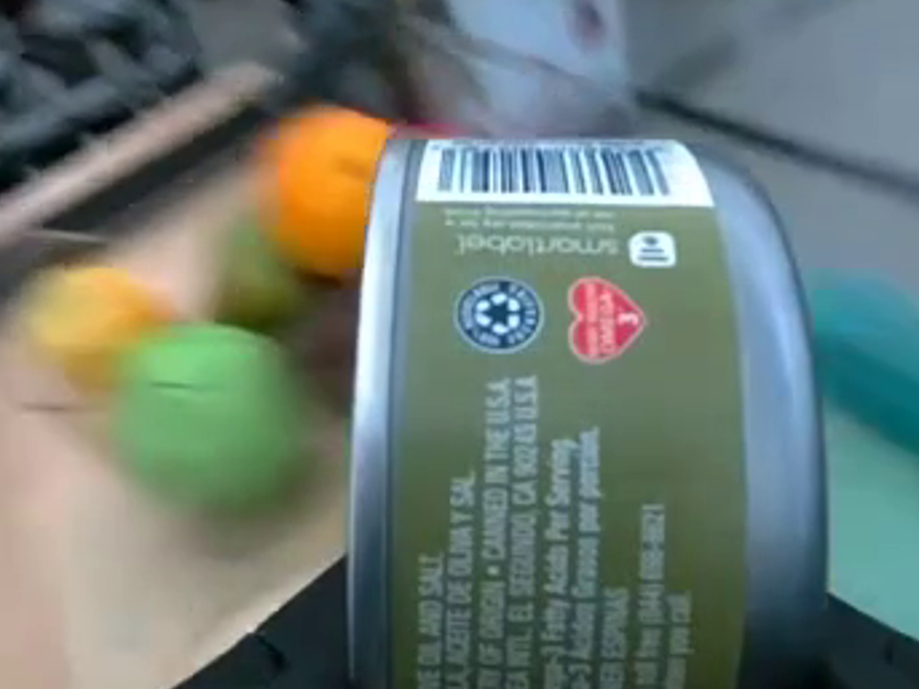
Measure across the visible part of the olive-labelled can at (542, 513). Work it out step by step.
Real span ≈ 3.7 cm
Opposite edges: (352, 513), (821, 513)
Apparent span = 821 - 352 = 469 px
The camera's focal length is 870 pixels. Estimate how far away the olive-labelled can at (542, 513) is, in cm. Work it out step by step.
Depth = focal length * real span / apparent span = 870 * 3.7 / 469 = 6.9 cm
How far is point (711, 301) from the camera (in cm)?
7.4
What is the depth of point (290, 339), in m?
0.37
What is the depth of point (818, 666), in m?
0.07
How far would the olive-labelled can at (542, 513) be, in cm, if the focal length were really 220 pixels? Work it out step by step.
Depth = focal length * real span / apparent span = 220 * 3.7 / 469 = 1.7 cm
